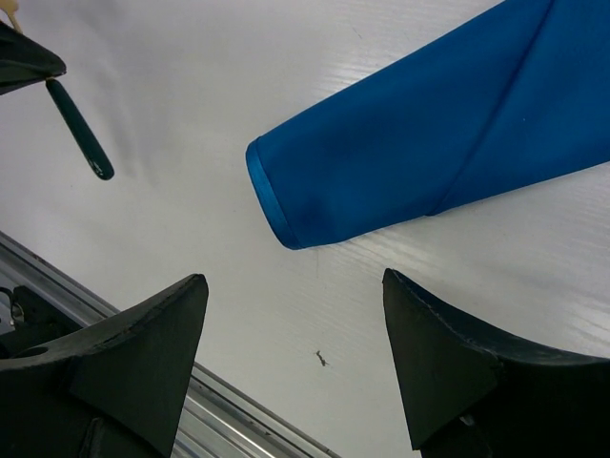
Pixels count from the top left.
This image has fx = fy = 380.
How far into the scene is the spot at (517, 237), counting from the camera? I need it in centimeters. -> Around 20 centimeters
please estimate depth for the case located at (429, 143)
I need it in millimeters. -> Around 195 millimeters
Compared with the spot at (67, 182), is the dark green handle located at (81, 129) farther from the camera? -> Nope
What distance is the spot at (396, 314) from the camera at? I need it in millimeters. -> Around 130 millimeters
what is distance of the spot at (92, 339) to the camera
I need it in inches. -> Around 3 inches
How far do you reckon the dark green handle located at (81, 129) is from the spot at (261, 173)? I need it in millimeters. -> Around 160 millimeters
